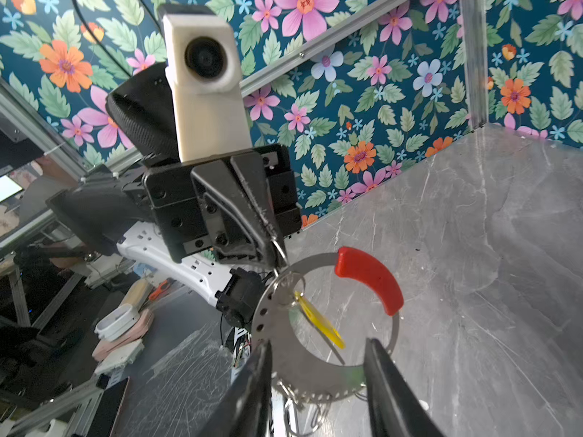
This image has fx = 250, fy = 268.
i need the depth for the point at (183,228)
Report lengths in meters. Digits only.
0.176
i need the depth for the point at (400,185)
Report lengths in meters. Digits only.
0.661
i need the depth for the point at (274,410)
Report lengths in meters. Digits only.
0.428
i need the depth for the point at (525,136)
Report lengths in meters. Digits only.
0.557
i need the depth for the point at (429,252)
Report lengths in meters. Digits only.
0.476
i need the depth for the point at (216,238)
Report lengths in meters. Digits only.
0.171
